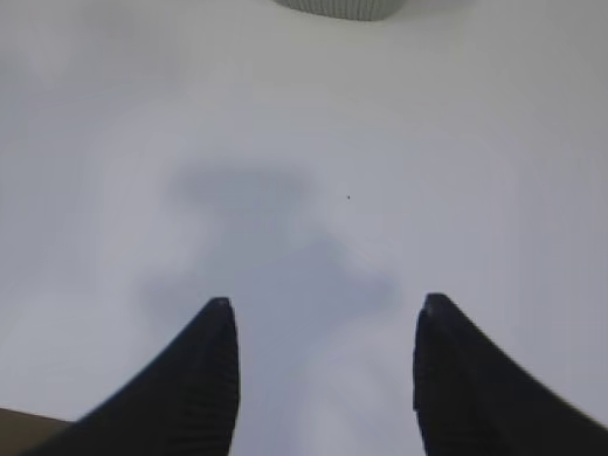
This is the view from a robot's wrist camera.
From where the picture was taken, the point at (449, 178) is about 43 cm away.
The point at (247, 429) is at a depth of 38 cm.
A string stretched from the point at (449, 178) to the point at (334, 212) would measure 9 cm.
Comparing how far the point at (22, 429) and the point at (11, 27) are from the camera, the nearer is the point at (22, 429).
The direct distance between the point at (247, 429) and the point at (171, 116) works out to 24 cm.
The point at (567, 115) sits 44 cm from the camera.
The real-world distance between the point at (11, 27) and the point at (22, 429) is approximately 32 cm.
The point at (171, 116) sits 45 cm from the camera.
